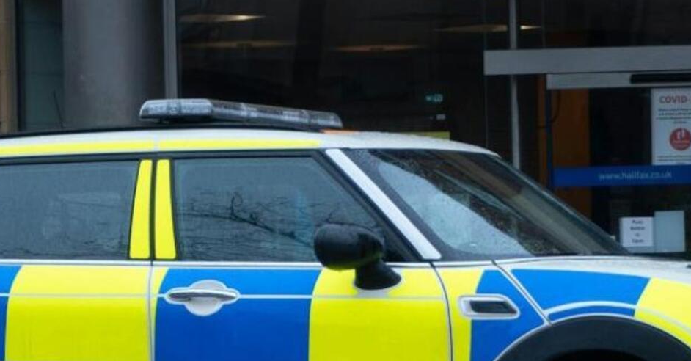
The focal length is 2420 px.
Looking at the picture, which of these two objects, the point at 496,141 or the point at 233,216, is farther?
the point at 496,141

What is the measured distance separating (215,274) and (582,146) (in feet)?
24.6

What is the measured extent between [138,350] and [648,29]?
7.71 m

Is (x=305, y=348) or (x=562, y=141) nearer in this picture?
(x=305, y=348)

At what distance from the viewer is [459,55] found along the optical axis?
15.9 m

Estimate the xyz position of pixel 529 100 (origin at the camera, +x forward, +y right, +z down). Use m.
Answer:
(15.79, 1.20, -0.52)

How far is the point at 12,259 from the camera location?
899 centimetres

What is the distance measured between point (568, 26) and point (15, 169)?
23.4 ft

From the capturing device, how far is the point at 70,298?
8.73 metres

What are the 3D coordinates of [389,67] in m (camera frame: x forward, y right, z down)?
(15.93, 0.29, -0.74)

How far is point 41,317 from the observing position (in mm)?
8742

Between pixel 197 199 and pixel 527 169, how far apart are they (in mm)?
7225

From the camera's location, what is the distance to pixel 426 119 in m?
15.9

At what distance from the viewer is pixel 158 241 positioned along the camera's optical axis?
879 cm

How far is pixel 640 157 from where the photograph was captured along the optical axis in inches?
618

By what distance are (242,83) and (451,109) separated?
1429 mm

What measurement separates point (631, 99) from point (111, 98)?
11.1 feet

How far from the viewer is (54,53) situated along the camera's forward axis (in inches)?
661

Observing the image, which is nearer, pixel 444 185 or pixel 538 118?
pixel 444 185

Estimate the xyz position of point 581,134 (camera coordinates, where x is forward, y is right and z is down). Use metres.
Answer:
(15.77, 1.54, -0.30)

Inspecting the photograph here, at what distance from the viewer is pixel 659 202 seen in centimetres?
1573
